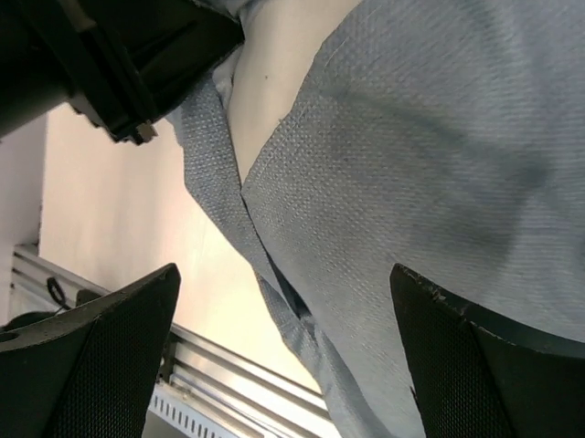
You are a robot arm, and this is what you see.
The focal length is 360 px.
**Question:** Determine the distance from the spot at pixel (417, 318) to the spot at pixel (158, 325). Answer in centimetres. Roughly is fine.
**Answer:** 9

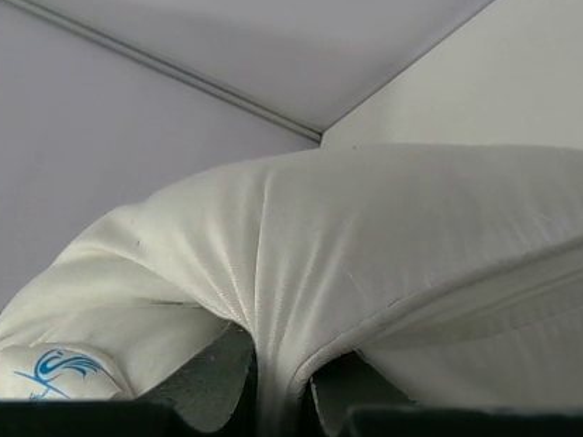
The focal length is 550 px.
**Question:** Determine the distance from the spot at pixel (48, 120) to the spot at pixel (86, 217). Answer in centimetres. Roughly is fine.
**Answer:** 22

